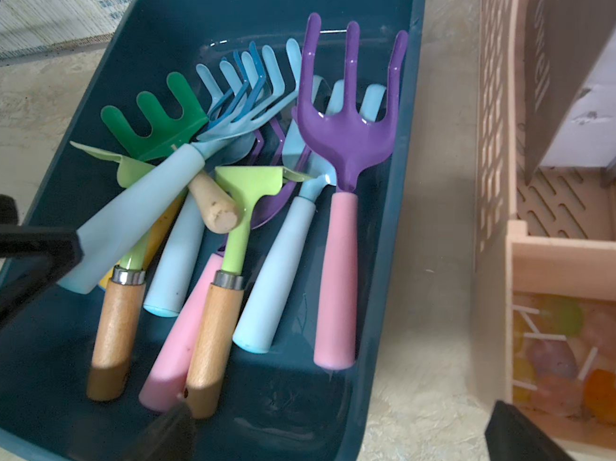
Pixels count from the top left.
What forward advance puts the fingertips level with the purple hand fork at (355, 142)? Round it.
approximately 17 cm

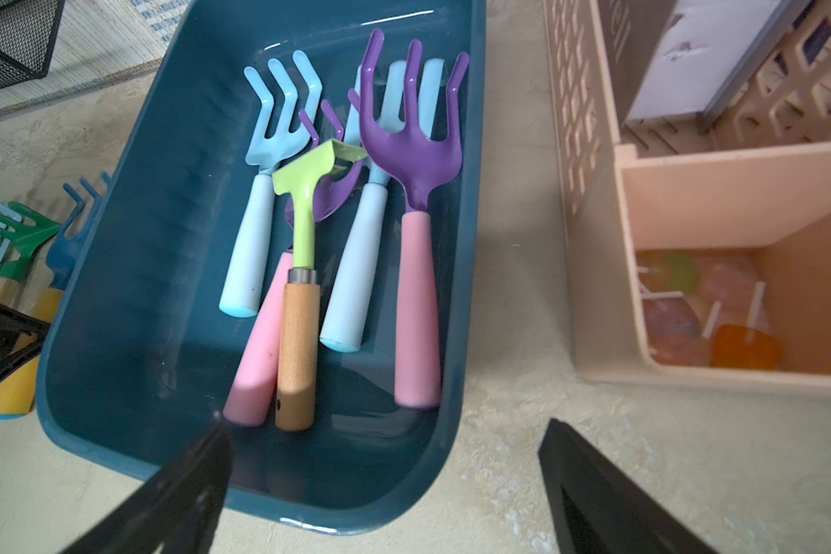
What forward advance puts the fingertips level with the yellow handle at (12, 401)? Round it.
approximately 13 cm

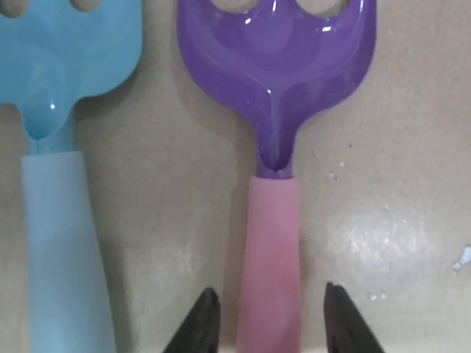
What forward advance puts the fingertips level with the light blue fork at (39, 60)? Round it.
approximately 3 cm

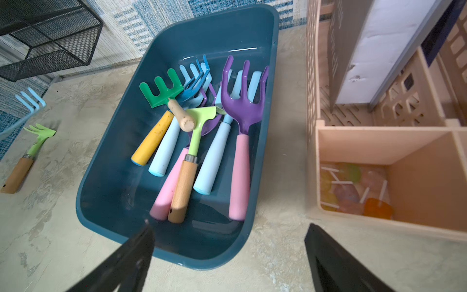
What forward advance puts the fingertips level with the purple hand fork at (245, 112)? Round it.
approximately 18 cm

